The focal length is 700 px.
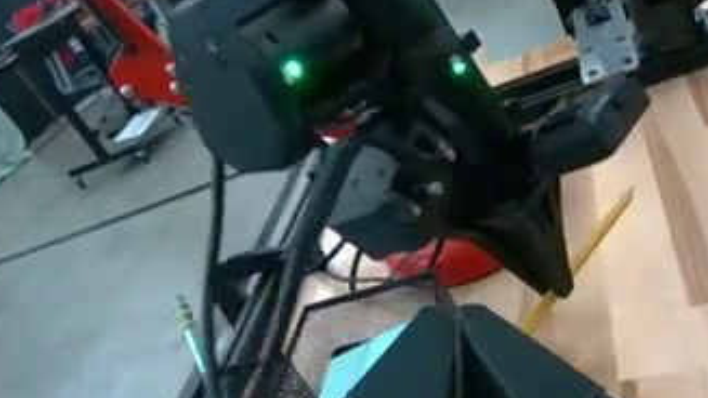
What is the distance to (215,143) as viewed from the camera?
0.31 m

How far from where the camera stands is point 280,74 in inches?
10.86

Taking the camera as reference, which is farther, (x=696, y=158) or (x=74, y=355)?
(x=74, y=355)

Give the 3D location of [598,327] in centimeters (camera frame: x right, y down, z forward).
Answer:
(14.4, 7.6, 40.3)

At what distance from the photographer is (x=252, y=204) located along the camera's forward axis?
3.04 metres

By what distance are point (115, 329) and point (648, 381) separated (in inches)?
101.97

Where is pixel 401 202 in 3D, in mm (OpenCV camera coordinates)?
(21, 2, 301)

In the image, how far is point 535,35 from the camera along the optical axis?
308.6cm

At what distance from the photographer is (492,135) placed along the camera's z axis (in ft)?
1.10

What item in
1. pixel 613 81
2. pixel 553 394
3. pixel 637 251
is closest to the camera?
pixel 553 394

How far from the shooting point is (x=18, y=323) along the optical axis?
3211 millimetres

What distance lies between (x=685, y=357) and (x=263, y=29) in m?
0.27

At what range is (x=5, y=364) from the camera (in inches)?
114.30

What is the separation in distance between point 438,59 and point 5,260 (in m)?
4.27

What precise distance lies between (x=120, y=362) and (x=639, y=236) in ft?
7.58

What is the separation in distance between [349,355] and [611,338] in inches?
6.79

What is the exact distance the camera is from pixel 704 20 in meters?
0.58

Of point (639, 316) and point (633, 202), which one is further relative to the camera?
point (633, 202)

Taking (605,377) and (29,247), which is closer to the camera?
(605,377)

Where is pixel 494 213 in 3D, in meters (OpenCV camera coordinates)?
(0.069, 0.007, 0.341)

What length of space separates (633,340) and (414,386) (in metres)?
0.35

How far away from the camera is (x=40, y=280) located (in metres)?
3.52

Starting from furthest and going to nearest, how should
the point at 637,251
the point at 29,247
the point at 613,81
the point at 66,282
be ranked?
1. the point at 29,247
2. the point at 66,282
3. the point at 637,251
4. the point at 613,81
